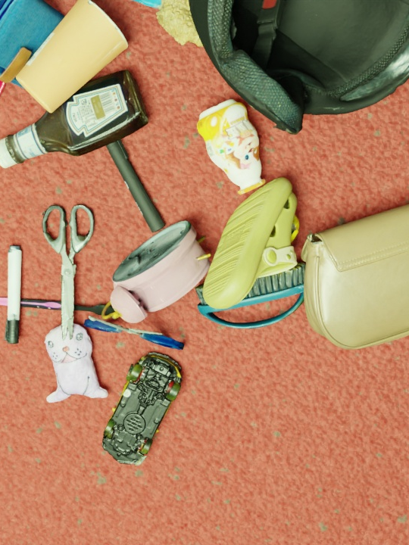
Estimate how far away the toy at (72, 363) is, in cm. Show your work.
Edge pixels: (76, 324), (76, 394)
Actual span across the line of sight ≈ 9.3 cm
Span in pixels = 394 − 324 = 70 px
Focal length ≈ 690 px
Distance = focal length × actual span / span in pixels = 690 × 9.3 / 70 = 91.7 cm
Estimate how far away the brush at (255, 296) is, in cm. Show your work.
Edge pixels: (198, 310), (303, 286)
Actual span across the line of sight ≈ 13.4 cm
Span in pixels = √((303 − 198)² + (310 − 286)²) = 108 px
Distance = focal length × actual span / span in pixels = 690 × 13.4 / 108 = 85.6 cm
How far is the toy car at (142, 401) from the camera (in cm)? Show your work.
Edge pixels: (167, 355), (115, 459)
Actual span across the line of sight ≈ 15.4 cm
Span in pixels = √((167 − 115)² + (459 − 355)²) = 116 px
Distance = focal length × actual span / span in pixels = 690 × 15.4 / 116 = 91.6 cm
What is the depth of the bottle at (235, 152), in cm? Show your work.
Edge pixels: (213, 106), (252, 190)
Actual span across the line of sight ≈ 11.2 cm
Span in pixels = √((252 − 213)² + (190 − 106)²) = 93 px
Distance = focal length × actual span / span in pixels = 690 × 11.2 / 93 = 83.1 cm
